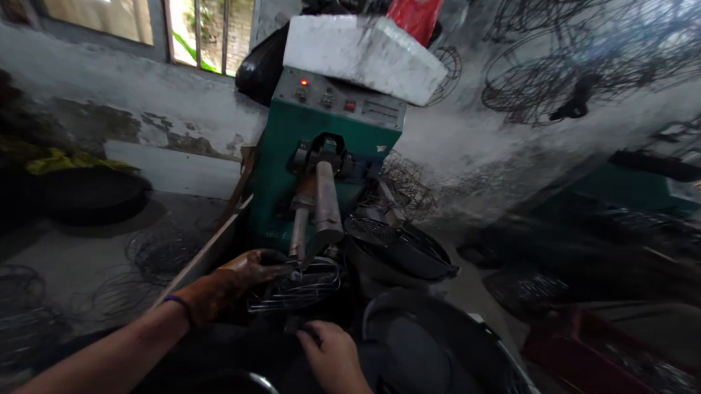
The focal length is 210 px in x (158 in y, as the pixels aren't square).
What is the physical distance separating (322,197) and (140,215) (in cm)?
118.5

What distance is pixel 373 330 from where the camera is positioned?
65.6 centimetres

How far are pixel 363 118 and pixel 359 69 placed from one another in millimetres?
133

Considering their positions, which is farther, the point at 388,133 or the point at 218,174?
the point at 218,174

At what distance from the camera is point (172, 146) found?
3.592 feet

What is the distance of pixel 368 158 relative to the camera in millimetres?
611

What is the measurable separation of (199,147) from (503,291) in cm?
241.2

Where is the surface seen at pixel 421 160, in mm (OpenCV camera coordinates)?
(466, -335, 1536)

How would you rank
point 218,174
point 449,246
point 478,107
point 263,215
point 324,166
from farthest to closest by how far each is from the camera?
point 449,246, point 478,107, point 218,174, point 263,215, point 324,166

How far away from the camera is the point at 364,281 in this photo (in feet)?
2.507

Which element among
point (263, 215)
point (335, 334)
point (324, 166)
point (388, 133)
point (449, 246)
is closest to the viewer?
point (335, 334)

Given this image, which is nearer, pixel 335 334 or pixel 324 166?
pixel 335 334

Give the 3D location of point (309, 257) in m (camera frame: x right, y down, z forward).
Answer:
(-0.072, 0.140, 0.348)

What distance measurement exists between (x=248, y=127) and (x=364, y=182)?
888mm

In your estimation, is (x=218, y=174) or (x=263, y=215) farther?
(x=218, y=174)

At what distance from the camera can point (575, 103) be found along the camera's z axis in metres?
1.114

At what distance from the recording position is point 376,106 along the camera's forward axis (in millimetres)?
581

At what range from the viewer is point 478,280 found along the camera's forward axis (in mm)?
1776

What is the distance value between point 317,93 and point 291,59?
0.654ft

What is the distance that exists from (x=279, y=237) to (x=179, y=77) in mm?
1089

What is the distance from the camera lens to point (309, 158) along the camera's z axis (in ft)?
1.729

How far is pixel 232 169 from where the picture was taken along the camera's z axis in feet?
4.094

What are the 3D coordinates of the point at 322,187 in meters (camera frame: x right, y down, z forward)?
(-0.056, -0.025, 0.393)
